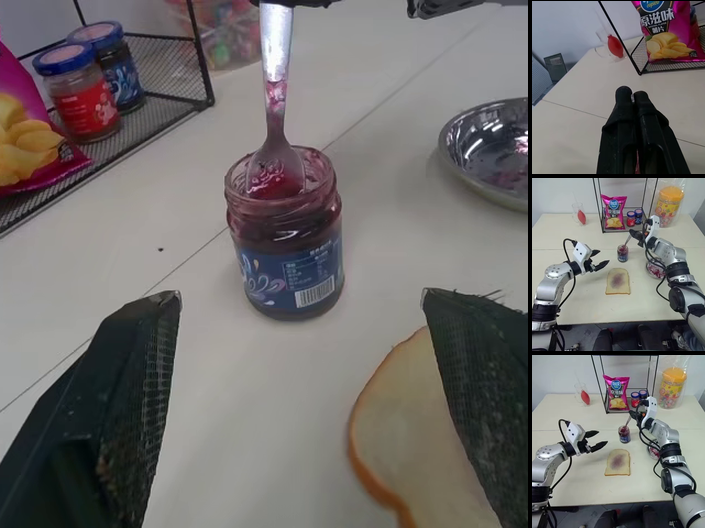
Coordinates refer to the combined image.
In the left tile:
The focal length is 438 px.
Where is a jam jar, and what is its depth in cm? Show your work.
Pixel: (286, 235)
Edge pixels: (232, 239), (341, 229)
Span in the image = sqrt((341 - 232)^2 + (239 - 229)^2) = 109 px
Physical span ≈ 5.1 cm
Depth = focal length * physical span / span in the image = 438 * 5.1 / 109 = 20.5 cm
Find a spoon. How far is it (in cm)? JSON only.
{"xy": [274, 105], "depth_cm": 19.4}
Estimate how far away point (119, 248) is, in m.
0.308
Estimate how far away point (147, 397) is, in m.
0.074
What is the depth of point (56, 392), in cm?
6.3
